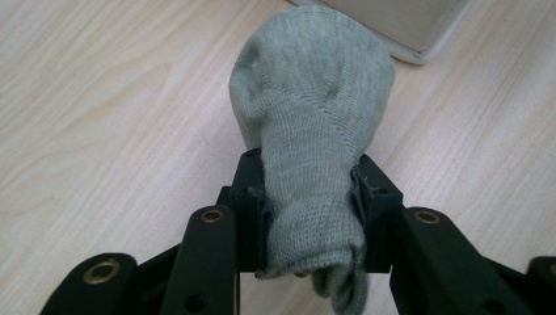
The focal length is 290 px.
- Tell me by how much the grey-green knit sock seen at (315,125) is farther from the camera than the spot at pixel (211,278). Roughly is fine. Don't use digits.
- Thirty-eight millimetres.
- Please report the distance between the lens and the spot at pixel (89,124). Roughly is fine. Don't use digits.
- One hundred sixty-one millimetres.
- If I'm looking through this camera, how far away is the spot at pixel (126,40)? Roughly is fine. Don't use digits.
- One hundred seventy-four millimetres.
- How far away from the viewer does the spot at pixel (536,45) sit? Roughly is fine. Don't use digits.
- One hundred sixty-one millimetres.
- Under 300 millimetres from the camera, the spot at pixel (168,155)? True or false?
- True.
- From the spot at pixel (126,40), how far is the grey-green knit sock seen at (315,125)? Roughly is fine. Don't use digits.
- One hundred forty-seven millimetres.
